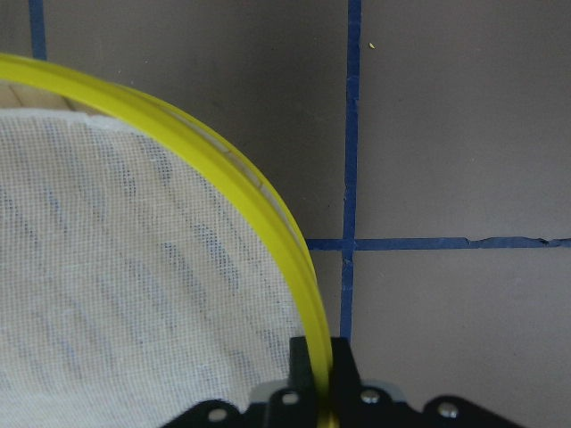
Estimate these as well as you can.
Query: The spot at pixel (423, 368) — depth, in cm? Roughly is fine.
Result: 37
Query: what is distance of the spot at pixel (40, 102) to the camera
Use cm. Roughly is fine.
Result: 13
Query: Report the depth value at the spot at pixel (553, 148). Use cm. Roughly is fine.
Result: 34
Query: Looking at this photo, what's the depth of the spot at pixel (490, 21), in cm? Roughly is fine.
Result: 32
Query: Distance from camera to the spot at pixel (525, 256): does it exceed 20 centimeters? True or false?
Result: True.
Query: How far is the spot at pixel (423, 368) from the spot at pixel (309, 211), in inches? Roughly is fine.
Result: 7
